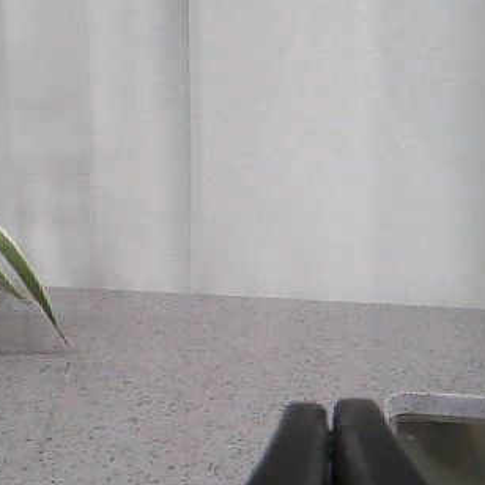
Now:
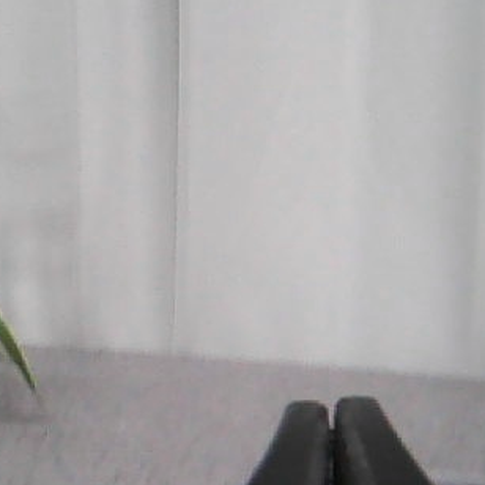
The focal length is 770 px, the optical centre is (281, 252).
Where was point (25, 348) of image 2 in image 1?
[47, 289]
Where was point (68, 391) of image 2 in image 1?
[90, 327]
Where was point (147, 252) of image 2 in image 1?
[162, 191]
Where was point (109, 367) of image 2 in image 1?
[129, 306]
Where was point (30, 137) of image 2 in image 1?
[42, 79]
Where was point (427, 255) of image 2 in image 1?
[444, 186]
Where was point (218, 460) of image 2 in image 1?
[239, 385]
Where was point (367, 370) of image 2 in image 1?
[386, 304]
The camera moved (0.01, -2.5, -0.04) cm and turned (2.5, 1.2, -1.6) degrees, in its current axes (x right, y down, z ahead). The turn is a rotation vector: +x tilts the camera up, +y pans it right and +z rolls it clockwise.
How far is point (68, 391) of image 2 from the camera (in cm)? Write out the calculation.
Match in image 1: (90, 327)
Lens distortion: small
Without the rotation = (90, 327) rotated by (-2.5, -1.2, 1.6) degrees = (69, 356)
Parallax in y = 356 − 391 = -35 px
Pixels from centre = 356 − 252 = 104 px
Depth = (focal length × move down − pixels from centre × move ahead) / parallax = (770 × (-2.5) − 104 × (-0.04)) / (-35) = (-1925 − (-4.16)) / (-35) = -1920.84 / (-35) = 54.9 cm
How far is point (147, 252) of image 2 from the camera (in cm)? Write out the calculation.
Match in image 1: (162, 191)
Lens distortion: small
Without the rotation = (162, 191) rotated by (-2.5, -1.2, 1.6) degrees = (147, 221)
Parallax in y = 221 − 252 = -31 px
Pixels from centre = 221 − 252 = -31 px
Depth = (focal length × move down − pixels from centre × move ahead) / parallax = (770 × (-2.5) − (-31) × (-0.04)) / (-31) = (-1925 − 1.24) / (-31) = -1926.24 / (-31) = 62.1 cm
